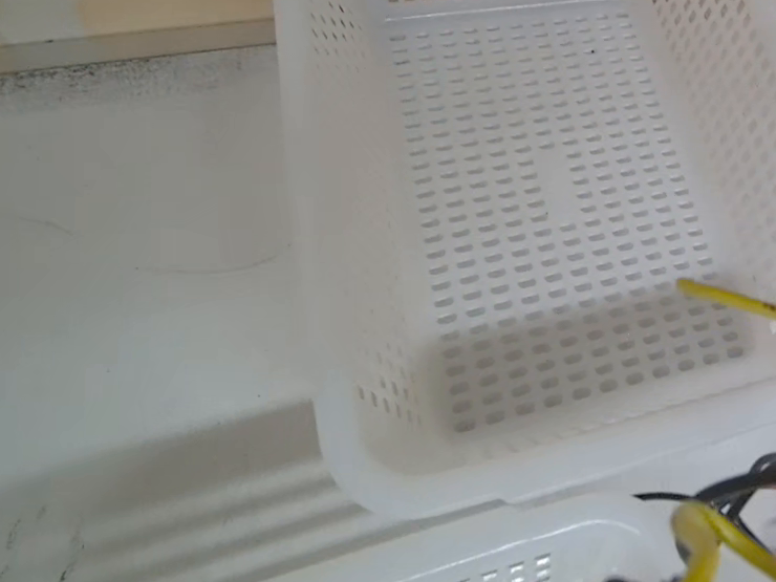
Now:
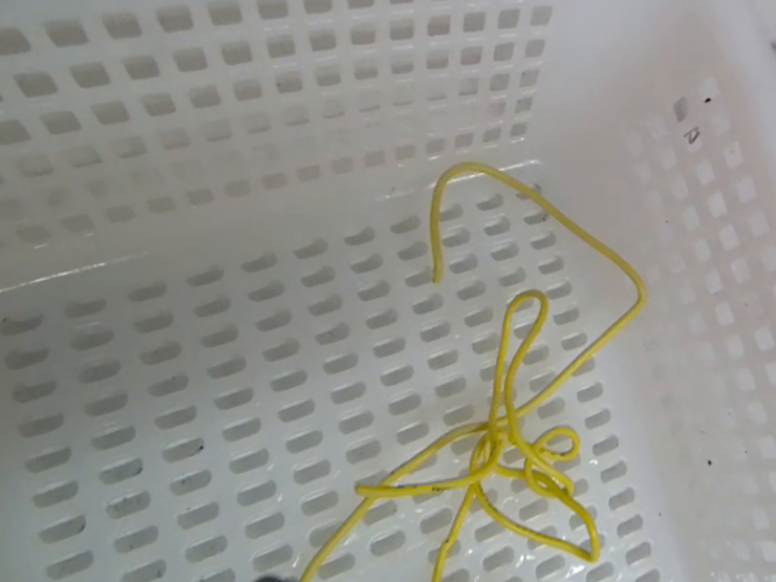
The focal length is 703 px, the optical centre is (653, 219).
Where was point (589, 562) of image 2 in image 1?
out of view
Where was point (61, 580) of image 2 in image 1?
out of view
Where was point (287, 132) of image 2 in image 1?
out of view
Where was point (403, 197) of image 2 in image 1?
out of view
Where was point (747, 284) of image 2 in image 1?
out of view
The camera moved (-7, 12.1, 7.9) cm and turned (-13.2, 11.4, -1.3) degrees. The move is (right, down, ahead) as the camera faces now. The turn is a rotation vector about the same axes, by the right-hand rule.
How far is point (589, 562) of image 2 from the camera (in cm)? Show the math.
Match in image 1: out of view, so can't triangulate
Depth ≈ 25.0 cm
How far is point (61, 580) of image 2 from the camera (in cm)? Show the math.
Match in image 1: out of view, so can't triangulate
Depth ≈ 19.5 cm
